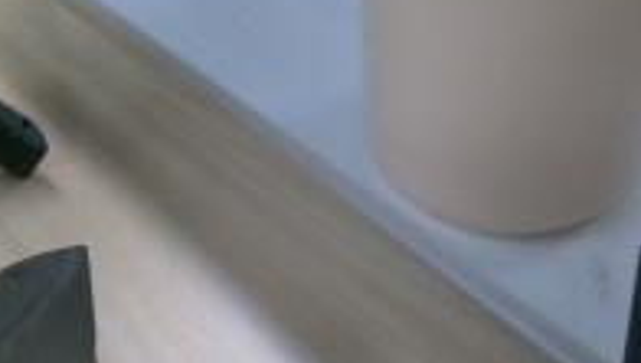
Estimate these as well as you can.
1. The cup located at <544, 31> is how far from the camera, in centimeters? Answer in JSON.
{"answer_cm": 15.4}
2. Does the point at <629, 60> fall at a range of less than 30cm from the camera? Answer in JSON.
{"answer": true}
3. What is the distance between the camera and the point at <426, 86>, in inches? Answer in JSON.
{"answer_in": 7.0}
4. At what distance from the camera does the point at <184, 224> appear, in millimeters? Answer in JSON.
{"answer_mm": 236}
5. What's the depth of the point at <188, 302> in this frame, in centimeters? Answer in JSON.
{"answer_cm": 21.4}
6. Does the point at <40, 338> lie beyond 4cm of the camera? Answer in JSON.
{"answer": true}
